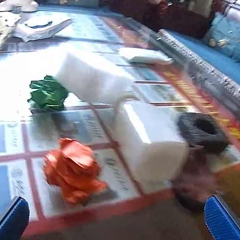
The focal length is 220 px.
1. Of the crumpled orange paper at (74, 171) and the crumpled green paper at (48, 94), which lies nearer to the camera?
The crumpled orange paper.
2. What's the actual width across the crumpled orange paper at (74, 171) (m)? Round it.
About 0.05 m.
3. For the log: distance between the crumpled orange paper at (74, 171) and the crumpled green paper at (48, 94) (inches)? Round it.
About 5 in.
